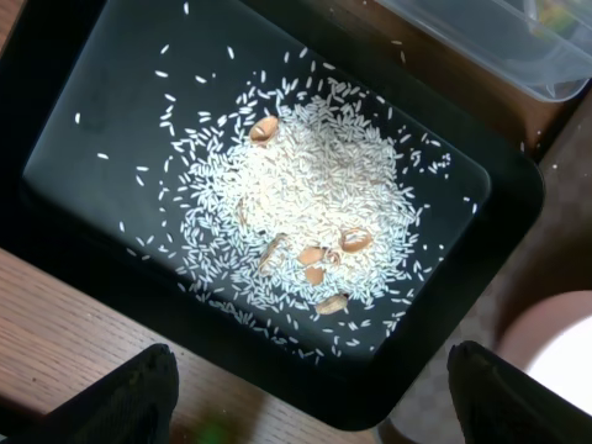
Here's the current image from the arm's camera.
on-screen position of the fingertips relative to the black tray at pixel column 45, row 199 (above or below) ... Below.
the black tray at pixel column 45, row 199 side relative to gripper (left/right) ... Left.
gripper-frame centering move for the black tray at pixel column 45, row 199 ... Left: 0.160 m, down: 0.021 m.
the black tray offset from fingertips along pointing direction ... 0.151 m.
